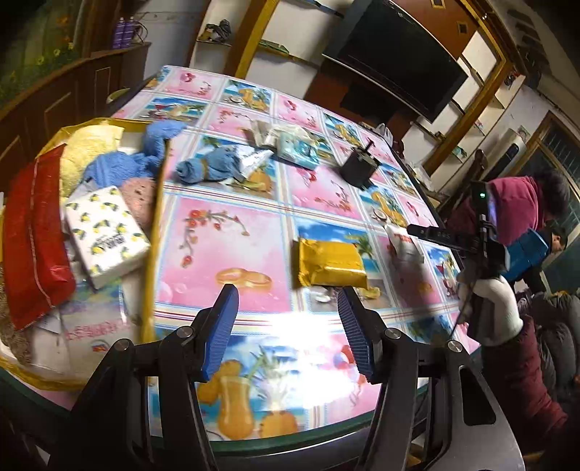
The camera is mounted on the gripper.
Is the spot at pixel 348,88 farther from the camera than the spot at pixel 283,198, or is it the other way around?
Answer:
I think the spot at pixel 348,88.
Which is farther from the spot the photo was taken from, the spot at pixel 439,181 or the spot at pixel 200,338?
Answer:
The spot at pixel 439,181, it's more distant.
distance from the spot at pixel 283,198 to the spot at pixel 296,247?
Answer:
About 80 millimetres, straight-line.
